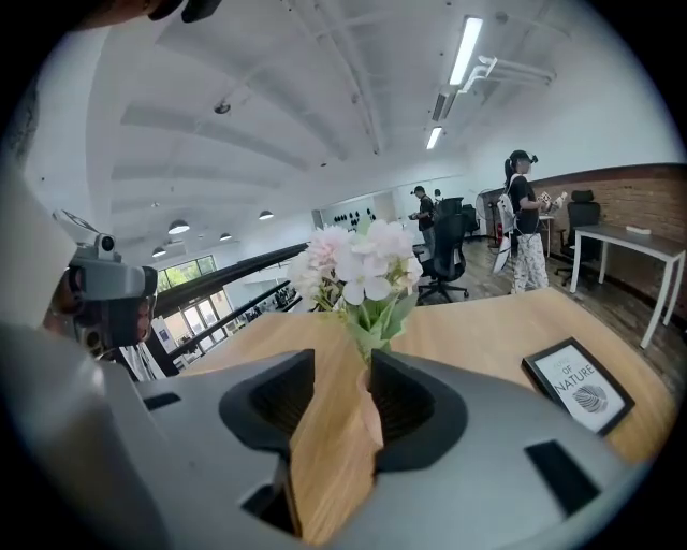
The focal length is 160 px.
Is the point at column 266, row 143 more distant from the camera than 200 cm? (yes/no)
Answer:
Yes
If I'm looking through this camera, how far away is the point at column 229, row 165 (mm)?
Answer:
Close to 3305 mm.
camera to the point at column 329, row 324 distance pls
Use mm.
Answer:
524 mm, roughly.
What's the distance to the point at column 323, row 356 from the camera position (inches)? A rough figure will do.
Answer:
Looks like 15 in.
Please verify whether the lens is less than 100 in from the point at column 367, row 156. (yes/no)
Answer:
No
